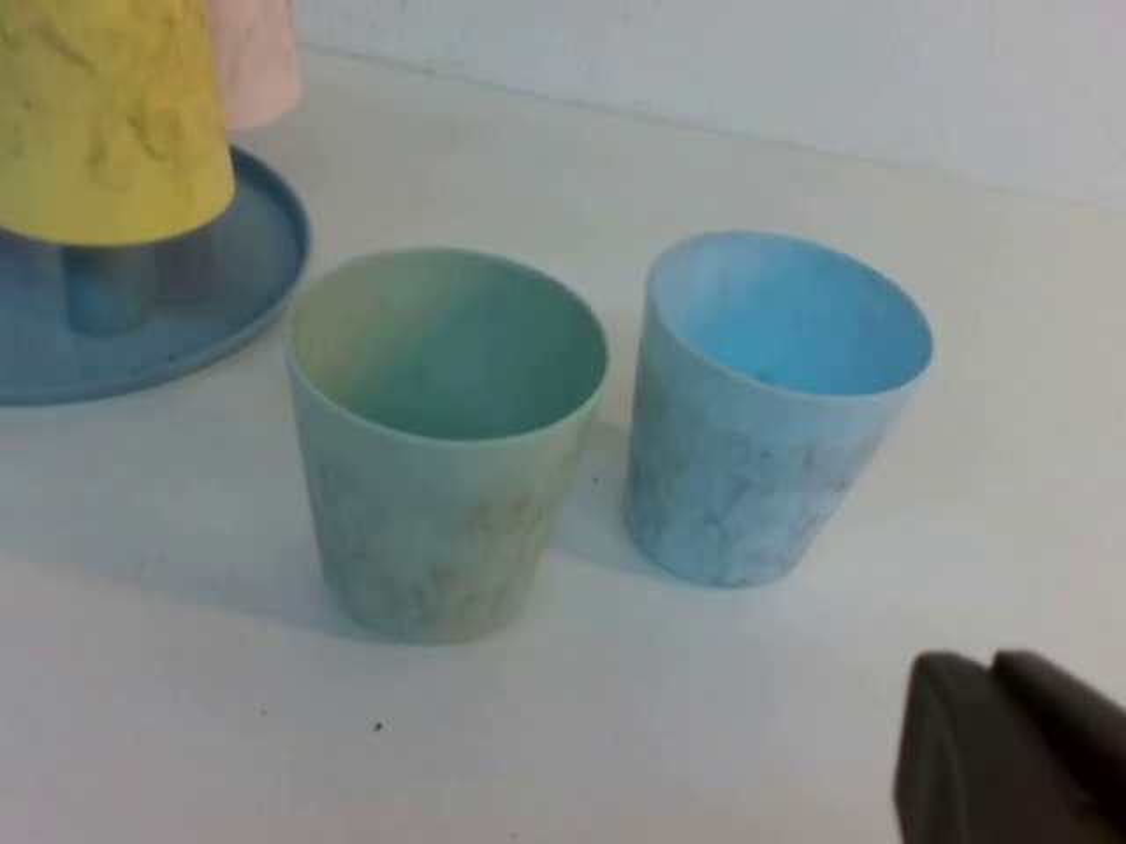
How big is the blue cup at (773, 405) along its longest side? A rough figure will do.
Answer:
around 10 centimetres
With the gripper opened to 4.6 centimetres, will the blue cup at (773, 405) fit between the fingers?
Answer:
no
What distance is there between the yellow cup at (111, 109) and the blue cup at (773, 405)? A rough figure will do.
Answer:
around 19 centimetres
